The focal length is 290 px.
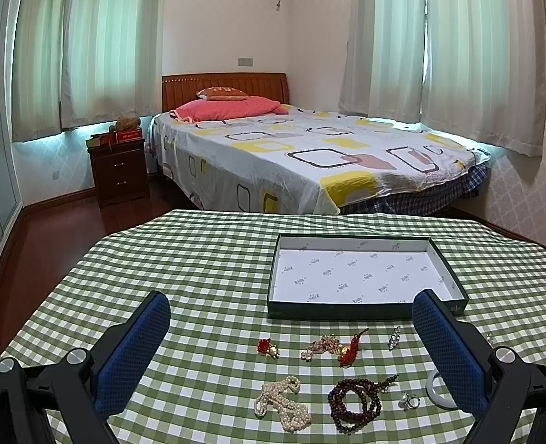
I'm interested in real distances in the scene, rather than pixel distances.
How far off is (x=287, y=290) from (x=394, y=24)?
2.15 meters

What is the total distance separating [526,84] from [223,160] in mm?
1738

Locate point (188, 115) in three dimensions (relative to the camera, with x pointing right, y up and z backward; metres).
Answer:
(-0.676, 0.827, -2.135)

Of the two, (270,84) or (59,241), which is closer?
(59,241)

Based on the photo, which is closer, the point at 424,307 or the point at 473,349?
the point at 473,349

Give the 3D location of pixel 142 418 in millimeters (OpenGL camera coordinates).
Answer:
(-159, -234, -266)

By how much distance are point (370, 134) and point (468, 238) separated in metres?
1.11

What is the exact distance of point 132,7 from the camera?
176.8 cm

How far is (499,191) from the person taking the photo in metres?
1.48

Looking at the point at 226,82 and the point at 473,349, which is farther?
the point at 226,82

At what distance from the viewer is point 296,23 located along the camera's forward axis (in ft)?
8.53

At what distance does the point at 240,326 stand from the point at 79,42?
2459 mm

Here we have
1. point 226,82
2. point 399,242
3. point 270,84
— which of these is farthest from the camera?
point 270,84

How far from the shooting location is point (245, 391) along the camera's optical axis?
319 millimetres

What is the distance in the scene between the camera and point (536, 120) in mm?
1097

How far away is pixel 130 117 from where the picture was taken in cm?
217.5

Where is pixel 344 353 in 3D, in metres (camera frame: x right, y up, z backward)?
(0.094, -0.179, -0.363)

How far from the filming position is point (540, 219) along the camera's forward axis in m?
1.27

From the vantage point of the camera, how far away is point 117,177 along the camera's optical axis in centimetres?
203.1

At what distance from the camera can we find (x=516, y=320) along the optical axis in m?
0.36

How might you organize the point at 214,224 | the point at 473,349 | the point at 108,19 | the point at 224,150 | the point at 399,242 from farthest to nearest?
the point at 108,19, the point at 224,150, the point at 214,224, the point at 399,242, the point at 473,349

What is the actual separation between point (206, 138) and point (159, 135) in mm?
839

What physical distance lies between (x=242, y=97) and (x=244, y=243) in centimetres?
204.9
